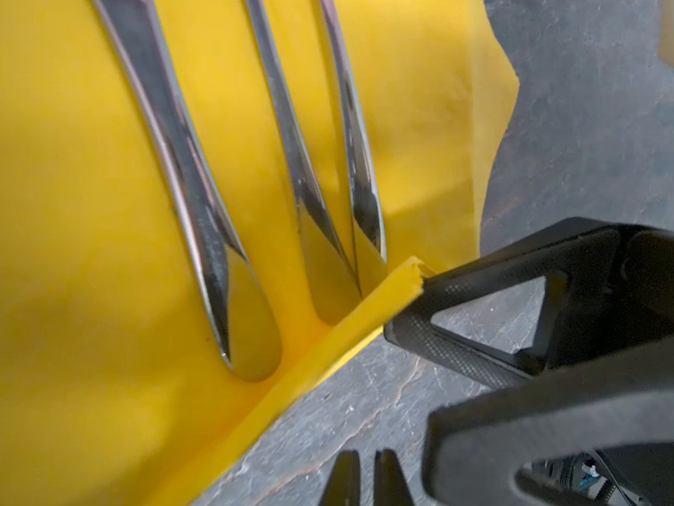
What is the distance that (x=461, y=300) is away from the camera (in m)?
0.11

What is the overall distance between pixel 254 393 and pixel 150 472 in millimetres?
31

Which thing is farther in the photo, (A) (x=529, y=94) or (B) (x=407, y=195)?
(A) (x=529, y=94)

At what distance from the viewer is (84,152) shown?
3.24 inches

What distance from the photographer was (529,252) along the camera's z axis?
0.359ft

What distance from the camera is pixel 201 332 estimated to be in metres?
0.10

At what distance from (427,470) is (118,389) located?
7.5 centimetres

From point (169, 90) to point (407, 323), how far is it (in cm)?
8.6

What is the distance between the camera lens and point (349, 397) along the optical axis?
0.14 metres

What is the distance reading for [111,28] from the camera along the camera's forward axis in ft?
0.27

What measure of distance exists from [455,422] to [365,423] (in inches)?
3.65

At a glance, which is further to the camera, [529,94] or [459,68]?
[529,94]

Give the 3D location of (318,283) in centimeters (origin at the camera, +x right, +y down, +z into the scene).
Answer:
(-0.5, 0.9, 11.9)

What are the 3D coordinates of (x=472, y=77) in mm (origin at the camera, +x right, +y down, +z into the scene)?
(59, -70, 153)

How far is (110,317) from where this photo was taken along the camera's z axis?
89mm

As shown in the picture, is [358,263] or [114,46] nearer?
[114,46]

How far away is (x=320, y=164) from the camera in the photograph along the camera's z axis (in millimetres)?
114

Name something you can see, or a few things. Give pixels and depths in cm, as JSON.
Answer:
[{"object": "yellow paper napkin", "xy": [9, 234], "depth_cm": 7.7}]
